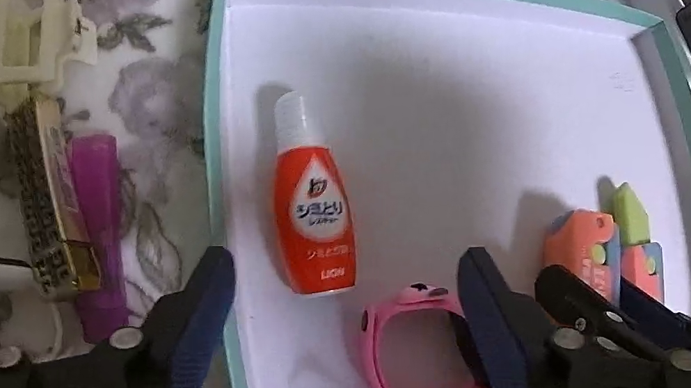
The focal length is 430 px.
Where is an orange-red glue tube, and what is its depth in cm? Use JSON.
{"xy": [312, 206], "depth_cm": 14.6}
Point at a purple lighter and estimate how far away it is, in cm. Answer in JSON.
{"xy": [103, 312], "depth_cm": 12.9}
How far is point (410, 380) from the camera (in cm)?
15.3
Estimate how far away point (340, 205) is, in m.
0.151
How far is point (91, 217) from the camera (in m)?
0.138
